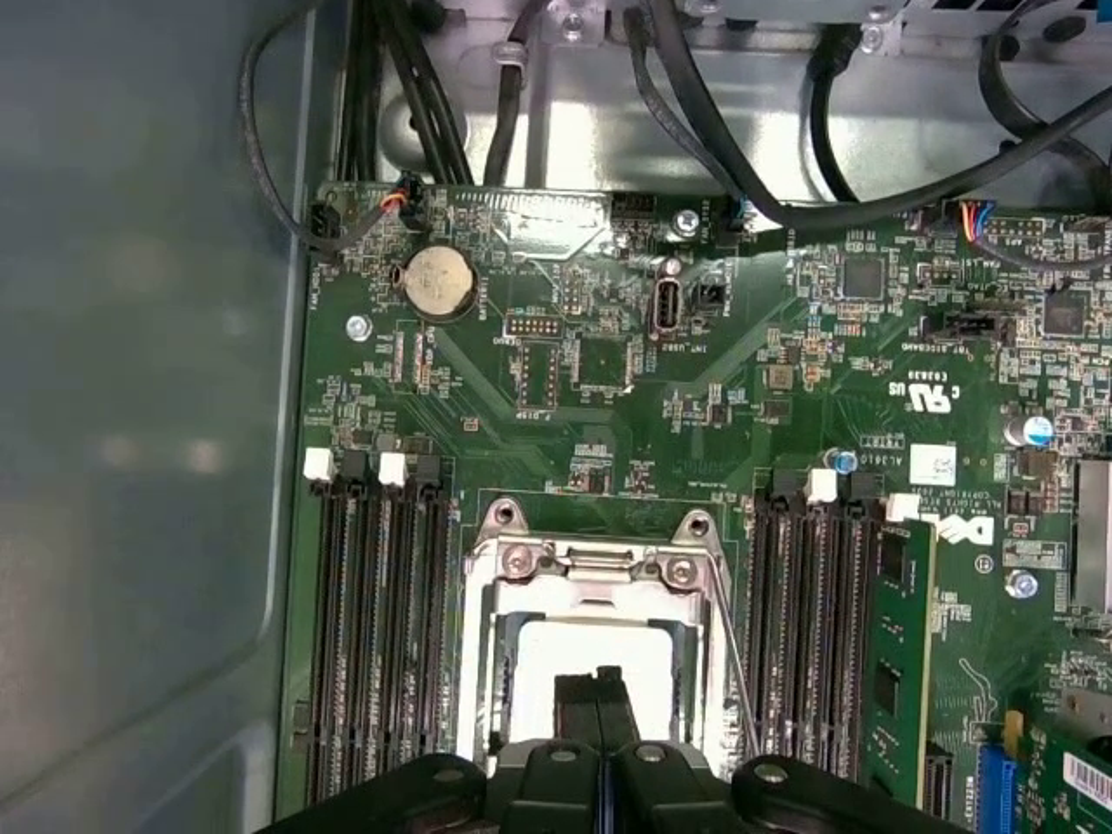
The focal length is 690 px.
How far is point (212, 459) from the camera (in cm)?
16.3
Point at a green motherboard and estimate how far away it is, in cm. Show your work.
Location: (612, 364)
Opposite edges: (298, 499), (1076, 515)
Apparent size = √((1076 − 298)² + (515 − 499)²) = 778 px
Real size ≈ 22.4 cm
Depth = focal length × real size ÷ apparent size = 690 × 22.4 ÷ 778 = 19.9 cm
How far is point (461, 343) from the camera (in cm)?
20.3
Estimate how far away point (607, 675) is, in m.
0.154
